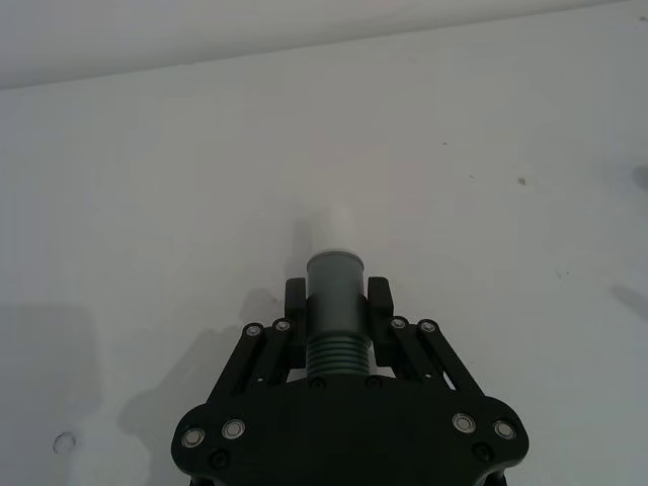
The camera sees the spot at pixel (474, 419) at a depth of 0.095 meters.
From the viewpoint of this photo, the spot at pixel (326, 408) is 0.101 meters away.
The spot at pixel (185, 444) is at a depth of 0.092 meters.
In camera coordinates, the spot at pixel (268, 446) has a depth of 0.092 meters.
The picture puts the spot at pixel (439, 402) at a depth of 0.100 meters.
